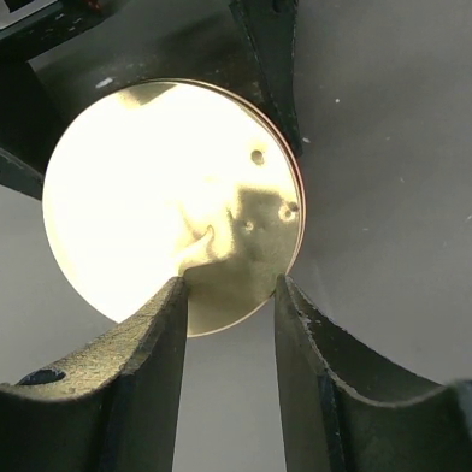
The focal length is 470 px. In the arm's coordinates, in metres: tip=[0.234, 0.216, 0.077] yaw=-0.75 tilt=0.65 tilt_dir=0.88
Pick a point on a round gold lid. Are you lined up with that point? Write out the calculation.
Round gold lid: pixel (172, 180)
Going straight down, the gripper lands at: (228, 287)
Error right in the picture: about -0.016 m
Error up in the picture: about 0.034 m
Picture right, in the arm's axes = (cos(yaw), sin(yaw)) = (cos(-0.75), sin(-0.75)) = (0.732, -0.682)
Picture up, in the arm's axes = (-sin(yaw), cos(yaw)) = (0.682, 0.732)
Move = error right * picture right + error up * picture up = -0.016 * (0.732, -0.682) + 0.034 * (0.682, 0.732) = (0.011, 0.036) m
New position = tip + move = (0.234, 0.216) + (0.011, 0.036) = (0.245, 0.252) m
Length of the move = sqrt(0.011^2 + 0.036^2) = 0.038 m
Lined up (within 0.02 m)? 0.038 >= 0.02, so no
